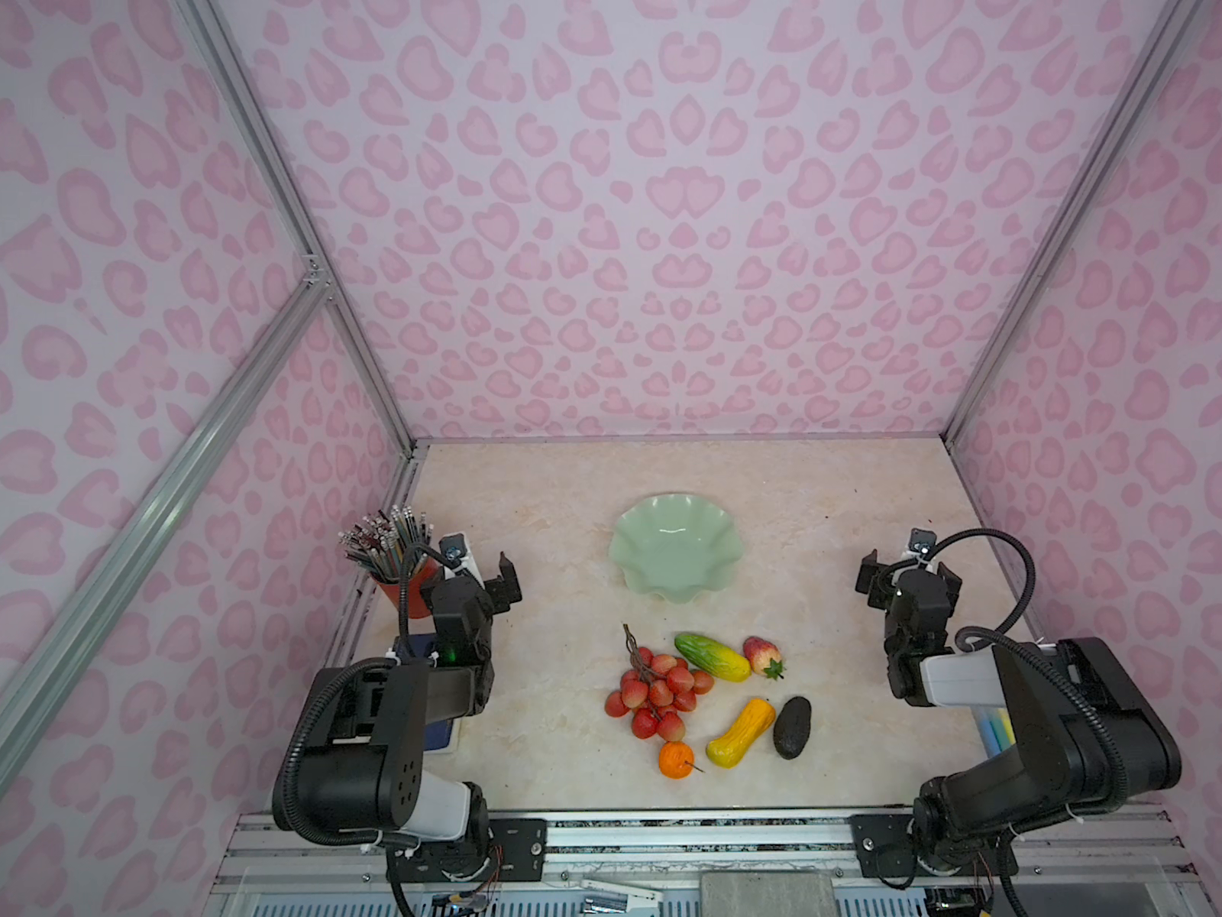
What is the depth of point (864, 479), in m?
1.167
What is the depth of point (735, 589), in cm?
99.8
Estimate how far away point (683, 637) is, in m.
0.897
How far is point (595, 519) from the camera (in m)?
1.105
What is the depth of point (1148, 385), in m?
0.792
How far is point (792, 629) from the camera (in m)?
0.954
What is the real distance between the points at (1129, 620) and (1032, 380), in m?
0.431
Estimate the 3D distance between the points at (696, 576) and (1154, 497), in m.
0.670
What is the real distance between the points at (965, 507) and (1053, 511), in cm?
15.7
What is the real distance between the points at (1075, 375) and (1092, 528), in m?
0.247
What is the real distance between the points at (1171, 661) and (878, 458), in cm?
57.6
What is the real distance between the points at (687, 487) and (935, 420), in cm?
57.3
